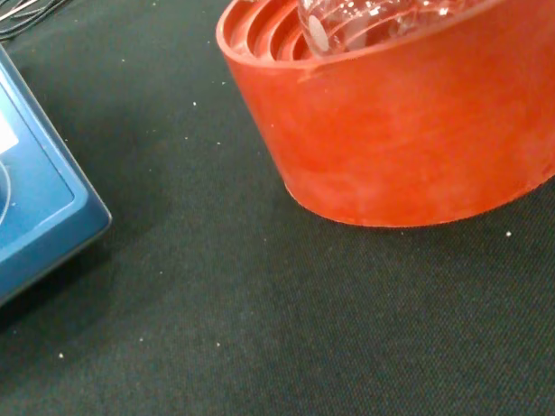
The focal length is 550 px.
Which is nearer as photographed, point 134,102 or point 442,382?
point 442,382

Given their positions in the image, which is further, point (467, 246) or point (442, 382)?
point (467, 246)

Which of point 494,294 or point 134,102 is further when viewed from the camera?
point 134,102

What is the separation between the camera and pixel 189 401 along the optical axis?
0.13m

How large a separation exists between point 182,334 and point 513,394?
3.12 inches

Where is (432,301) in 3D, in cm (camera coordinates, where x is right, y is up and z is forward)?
(3.4, -2.1, 12.2)

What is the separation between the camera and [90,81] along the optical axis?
300mm

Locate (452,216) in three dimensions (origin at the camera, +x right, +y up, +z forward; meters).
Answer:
(0.043, -0.002, 0.134)

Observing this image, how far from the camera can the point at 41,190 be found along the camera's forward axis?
0.16 m

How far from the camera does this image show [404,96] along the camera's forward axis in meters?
0.11

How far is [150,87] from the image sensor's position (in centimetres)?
26.6

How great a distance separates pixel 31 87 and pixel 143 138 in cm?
13.7

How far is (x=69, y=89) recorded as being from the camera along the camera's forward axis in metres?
0.30

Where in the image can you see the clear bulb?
(380, 16)

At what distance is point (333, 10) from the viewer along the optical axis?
14.2 cm

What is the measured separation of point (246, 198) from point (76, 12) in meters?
0.31

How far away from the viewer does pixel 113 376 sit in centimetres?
14.1

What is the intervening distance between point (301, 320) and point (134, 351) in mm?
46
